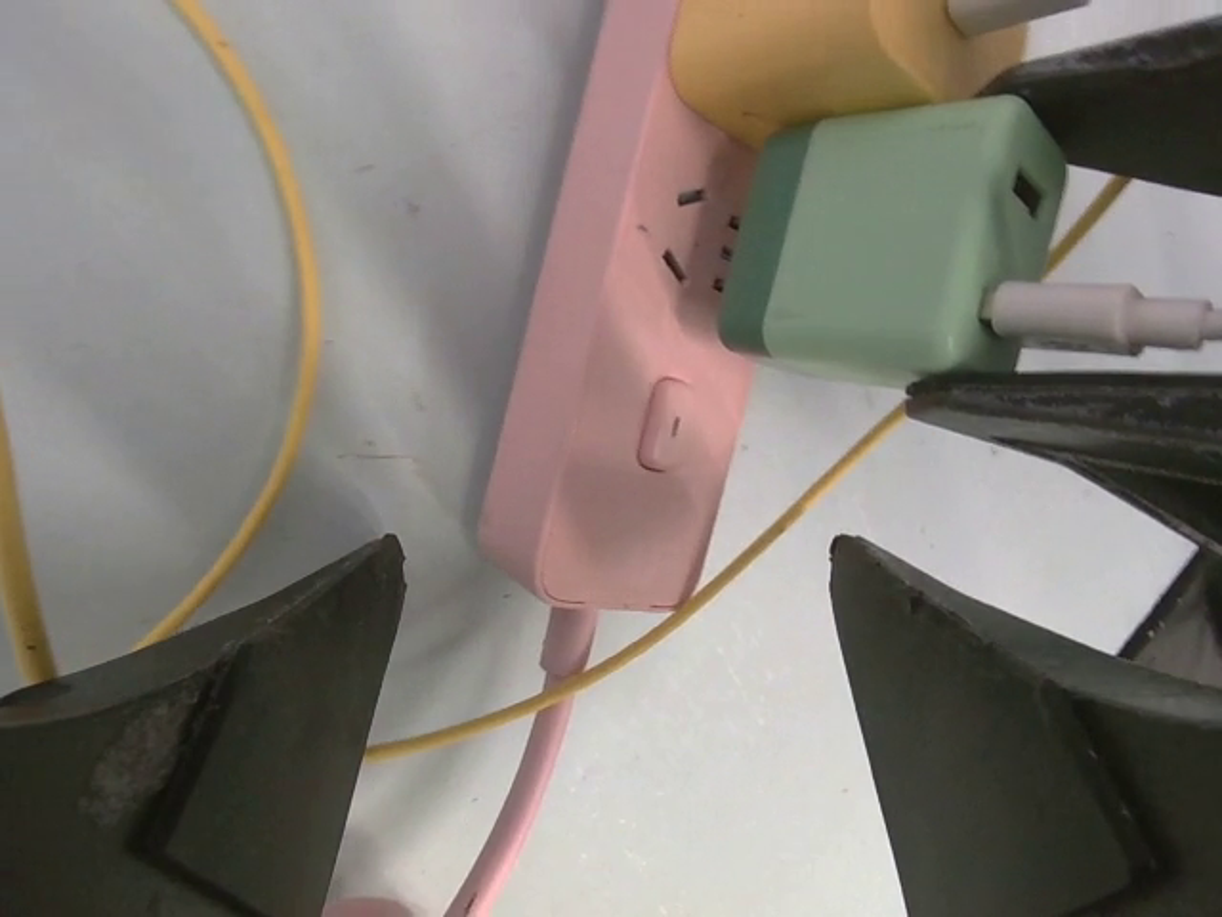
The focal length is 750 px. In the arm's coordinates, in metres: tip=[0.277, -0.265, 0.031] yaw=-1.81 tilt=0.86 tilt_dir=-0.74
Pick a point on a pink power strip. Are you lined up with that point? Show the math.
Pink power strip: at (631, 392)
Spot straight below the gripper: (601, 540)
Offset right in the image ≈ 0.004 m
Offset up in the image ≈ 0.030 m
Image right, in the arm's axes = (cos(yaw), sin(yaw)) = (cos(-1.81), sin(-1.81)) = (-0.237, -0.972)
Image up, in the arm's axes = (-sin(yaw), cos(yaw)) = (0.972, -0.237)
Move = offset right × image right + offset up × image up = 0.004 × (-0.237, -0.972) + 0.030 × (0.972, -0.237) = (0.028, -0.011) m
New position = tip + move = (0.277, -0.265) + (0.028, -0.011) = (0.305, -0.276) m
Length of the move = √(0.028² + (-0.011)²) = 0.030 m
Lined up (within 0.02 m)? 0.030 ≥ 0.02, so no
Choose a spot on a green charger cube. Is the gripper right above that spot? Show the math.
Green charger cube: at (884, 220)
Spot straight below the gripper: (601, 540)
Offset right in the image ≈ 0.025 m
Offset up in the image ≈ 0.057 m
Image right, in the arm's axes = (cos(yaw), sin(yaw)) = (cos(-1.81), sin(-1.81)) = (-0.237, -0.972)
Image up, in the arm's axes = (-sin(yaw), cos(yaw)) = (0.972, -0.237)
Move = offset right × image right + offset up × image up = 0.025 × (-0.237, -0.972) + 0.057 × (0.972, -0.237) = (0.049, -0.038) m
New position = tip + move = (0.277, -0.265) + (0.049, -0.038) = (0.326, -0.303) m
Length of the move = √(0.049² + (-0.038)²) = 0.062 m
Lined up (within 0.02 m)? 0.062 ≥ 0.02, so no
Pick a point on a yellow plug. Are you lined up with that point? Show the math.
Yellow plug: at (760, 67)
Spot straight below the gripper: (601, 540)
Offset right in the image ≈ 0.017 m
Offset up in the image ≈ 0.083 m
Image right, in the arm's axes = (cos(yaw), sin(yaw)) = (cos(-1.81), sin(-1.81)) = (-0.237, -0.972)
Image up, in the arm's axes = (-sin(yaw), cos(yaw)) = (0.972, -0.237)
Move = offset right × image right + offset up × image up = 0.017 × (-0.237, -0.972) + 0.083 × (0.972, -0.237) = (0.077, -0.036) m
New position = tip + move = (0.277, -0.265) + (0.077, -0.036) = (0.354, -0.301) m
Length of the move = √(0.077² + (-0.036)²) = 0.085 m
Lined up (within 0.02 m)? 0.085 ≥ 0.02, so no
